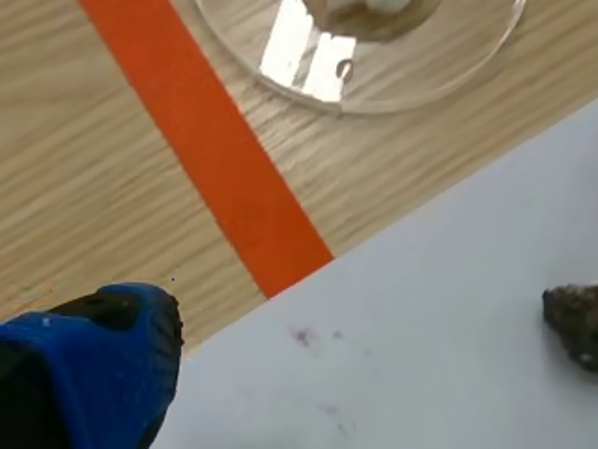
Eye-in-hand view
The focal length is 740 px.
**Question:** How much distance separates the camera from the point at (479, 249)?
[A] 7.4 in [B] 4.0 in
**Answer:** A

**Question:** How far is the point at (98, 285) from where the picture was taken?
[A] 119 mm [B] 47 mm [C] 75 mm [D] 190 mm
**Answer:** D

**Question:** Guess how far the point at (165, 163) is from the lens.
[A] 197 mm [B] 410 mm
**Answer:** A

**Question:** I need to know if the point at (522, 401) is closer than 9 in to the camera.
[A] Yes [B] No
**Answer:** A

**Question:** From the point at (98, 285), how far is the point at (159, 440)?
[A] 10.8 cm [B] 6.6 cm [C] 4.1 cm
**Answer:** C

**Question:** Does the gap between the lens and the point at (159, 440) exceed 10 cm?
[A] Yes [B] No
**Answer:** A

